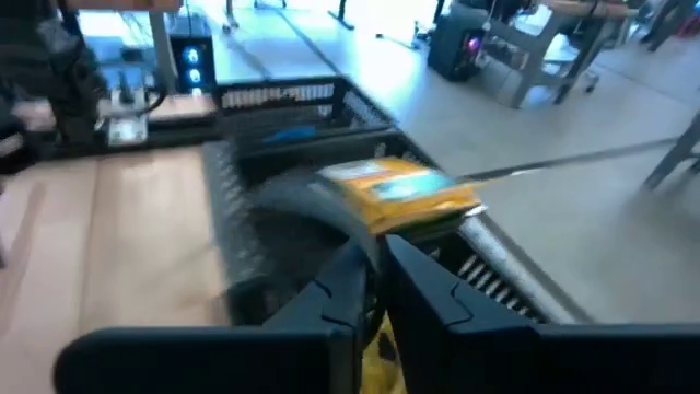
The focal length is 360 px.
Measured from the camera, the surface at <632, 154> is 8.9 ft away.
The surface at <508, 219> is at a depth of 6.2 ft.
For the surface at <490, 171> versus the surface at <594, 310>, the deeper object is the surface at <490, 171>.
